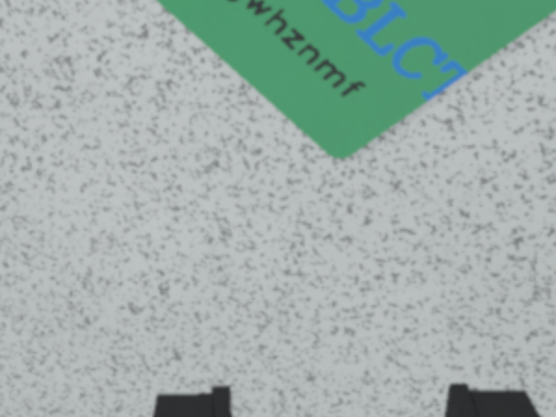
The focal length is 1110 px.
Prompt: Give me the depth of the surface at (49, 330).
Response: Approx. 26.0cm.

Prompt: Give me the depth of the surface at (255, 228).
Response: Approx. 22.4cm.

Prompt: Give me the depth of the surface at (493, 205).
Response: Approx. 20.7cm.

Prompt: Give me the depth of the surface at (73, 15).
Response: Approx. 20.1cm.

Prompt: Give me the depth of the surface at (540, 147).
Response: Approx. 19.7cm.

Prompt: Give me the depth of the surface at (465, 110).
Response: Approx. 19.6cm.

